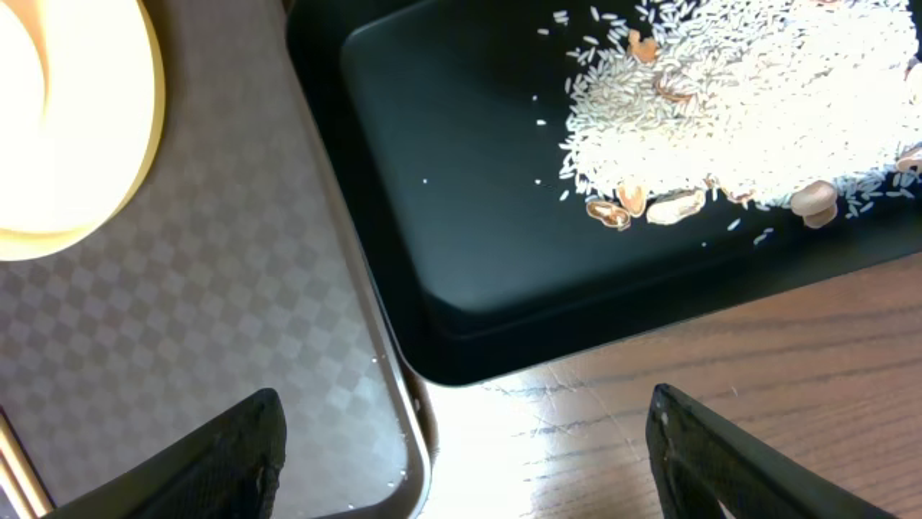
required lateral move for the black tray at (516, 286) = Right.
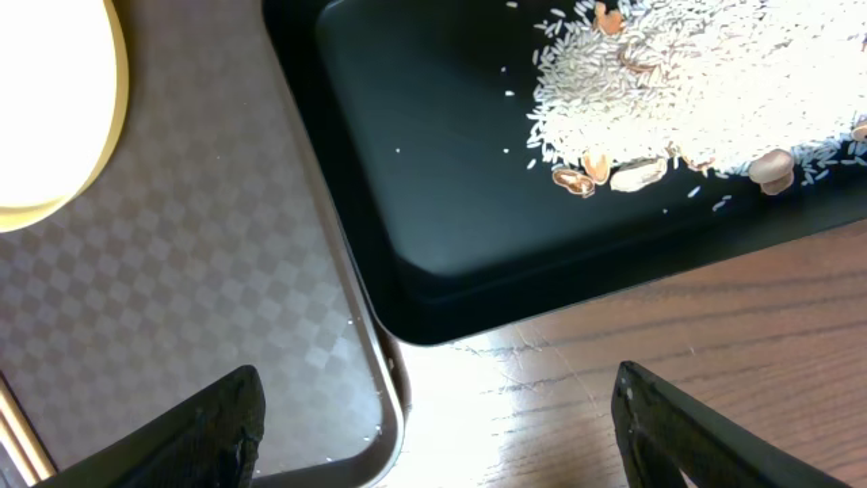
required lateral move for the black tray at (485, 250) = Right.
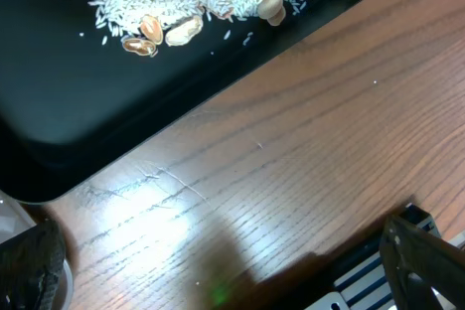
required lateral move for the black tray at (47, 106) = Left.
